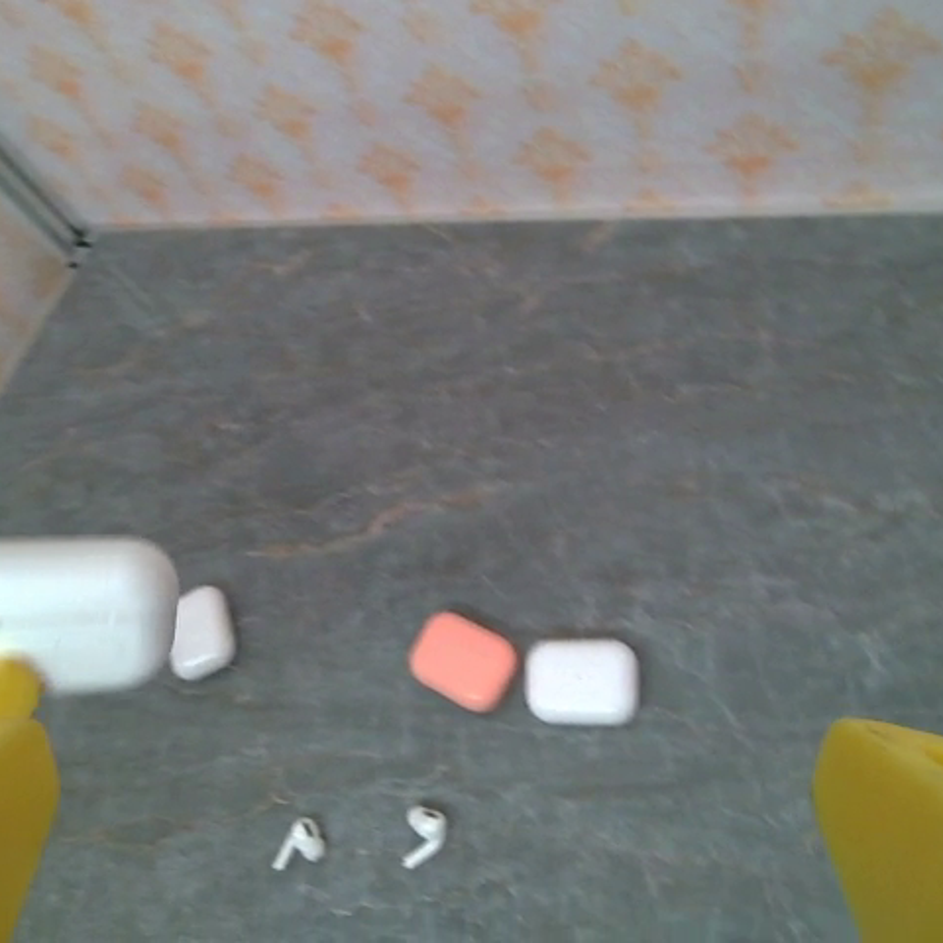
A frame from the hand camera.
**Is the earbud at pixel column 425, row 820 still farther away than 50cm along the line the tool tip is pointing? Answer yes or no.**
No

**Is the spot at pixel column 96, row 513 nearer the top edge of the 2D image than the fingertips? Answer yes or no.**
Yes

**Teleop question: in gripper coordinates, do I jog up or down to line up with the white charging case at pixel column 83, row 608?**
Down

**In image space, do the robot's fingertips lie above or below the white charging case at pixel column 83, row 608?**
Below

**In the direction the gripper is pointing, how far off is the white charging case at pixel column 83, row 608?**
9.1cm

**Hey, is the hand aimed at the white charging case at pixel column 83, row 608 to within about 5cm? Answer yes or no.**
No

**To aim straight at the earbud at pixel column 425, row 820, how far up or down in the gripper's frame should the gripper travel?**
Down by 27.9cm

